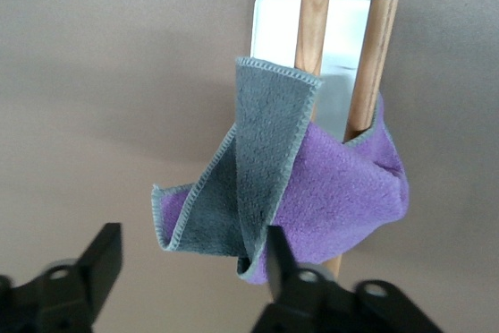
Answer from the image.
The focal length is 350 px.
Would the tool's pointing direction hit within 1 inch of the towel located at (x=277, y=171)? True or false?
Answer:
false
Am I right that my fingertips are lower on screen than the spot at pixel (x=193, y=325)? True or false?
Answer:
false
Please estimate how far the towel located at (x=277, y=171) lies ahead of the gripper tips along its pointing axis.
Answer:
1 inch
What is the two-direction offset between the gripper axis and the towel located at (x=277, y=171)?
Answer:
0.043 m right; 0.034 m up
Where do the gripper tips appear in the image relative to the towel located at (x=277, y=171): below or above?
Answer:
below
